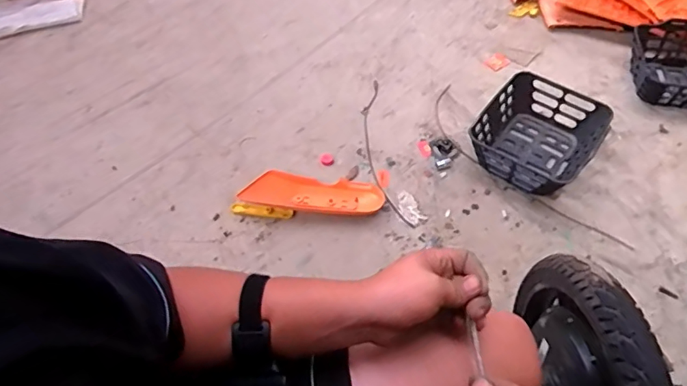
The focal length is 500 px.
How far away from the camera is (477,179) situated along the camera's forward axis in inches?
52.77

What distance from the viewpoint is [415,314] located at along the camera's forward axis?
44.1cm

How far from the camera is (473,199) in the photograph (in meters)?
1.299

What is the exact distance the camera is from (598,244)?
3.990ft

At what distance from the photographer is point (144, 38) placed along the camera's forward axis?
167.6 cm

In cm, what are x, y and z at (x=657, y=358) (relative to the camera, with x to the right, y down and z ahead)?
(38.8, 20.5, 61.5)

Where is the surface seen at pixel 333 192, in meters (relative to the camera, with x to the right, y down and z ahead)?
(-0.026, -0.001, 1.293)

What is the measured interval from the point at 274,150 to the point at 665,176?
1088 millimetres

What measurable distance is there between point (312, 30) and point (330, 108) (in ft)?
1.266

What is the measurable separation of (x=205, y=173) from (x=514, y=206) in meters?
0.820

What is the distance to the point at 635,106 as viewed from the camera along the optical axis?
154.8 centimetres

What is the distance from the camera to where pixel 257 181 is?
1.259 m

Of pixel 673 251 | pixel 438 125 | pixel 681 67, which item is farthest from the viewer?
pixel 681 67

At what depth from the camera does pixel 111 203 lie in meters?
1.276

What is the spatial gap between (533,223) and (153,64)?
1242 mm

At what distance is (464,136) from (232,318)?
1.096 meters

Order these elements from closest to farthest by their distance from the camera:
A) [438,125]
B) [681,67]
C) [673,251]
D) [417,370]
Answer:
[417,370], [673,251], [438,125], [681,67]

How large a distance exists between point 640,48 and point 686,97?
0.214 metres

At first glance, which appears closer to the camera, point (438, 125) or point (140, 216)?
point (140, 216)

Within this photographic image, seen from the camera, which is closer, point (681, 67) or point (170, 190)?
point (170, 190)

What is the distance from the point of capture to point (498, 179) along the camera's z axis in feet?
4.396

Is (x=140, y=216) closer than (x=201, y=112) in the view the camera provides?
Yes

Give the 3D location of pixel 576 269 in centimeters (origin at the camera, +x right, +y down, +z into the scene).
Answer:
(34.8, 11.4, 74.3)
